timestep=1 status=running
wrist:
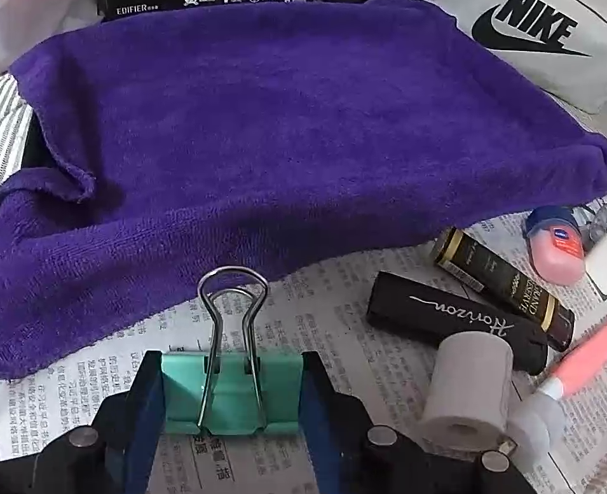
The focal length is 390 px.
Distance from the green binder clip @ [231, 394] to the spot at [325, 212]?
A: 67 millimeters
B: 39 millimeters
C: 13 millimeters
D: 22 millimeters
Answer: A
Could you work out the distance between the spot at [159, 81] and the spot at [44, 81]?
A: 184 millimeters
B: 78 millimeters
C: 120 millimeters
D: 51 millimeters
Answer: B
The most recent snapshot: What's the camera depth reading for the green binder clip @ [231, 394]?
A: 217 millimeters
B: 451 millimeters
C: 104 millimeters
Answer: C
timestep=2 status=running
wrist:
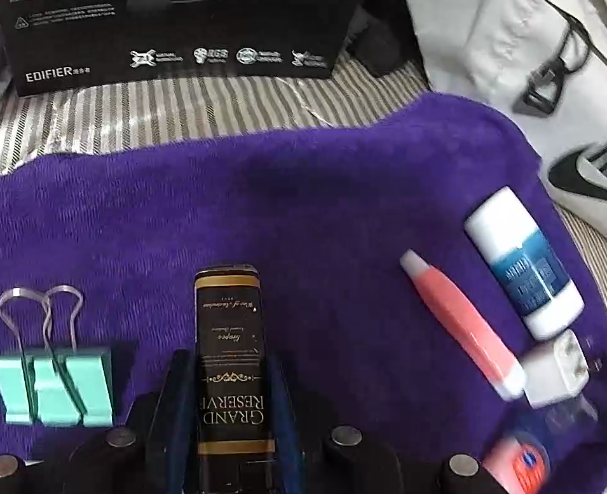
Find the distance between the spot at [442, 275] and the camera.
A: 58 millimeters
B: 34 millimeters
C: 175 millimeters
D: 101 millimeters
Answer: C
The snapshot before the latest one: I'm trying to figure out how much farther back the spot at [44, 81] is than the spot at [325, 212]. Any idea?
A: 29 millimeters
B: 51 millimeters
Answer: A
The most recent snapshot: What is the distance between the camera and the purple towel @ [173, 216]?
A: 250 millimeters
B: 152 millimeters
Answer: B
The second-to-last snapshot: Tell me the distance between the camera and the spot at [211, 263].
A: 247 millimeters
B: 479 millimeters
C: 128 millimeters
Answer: C
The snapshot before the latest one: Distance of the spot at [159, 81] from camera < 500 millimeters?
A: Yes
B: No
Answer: A
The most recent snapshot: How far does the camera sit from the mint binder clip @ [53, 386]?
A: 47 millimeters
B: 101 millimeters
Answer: B
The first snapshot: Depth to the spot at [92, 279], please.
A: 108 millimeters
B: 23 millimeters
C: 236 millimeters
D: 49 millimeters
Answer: A
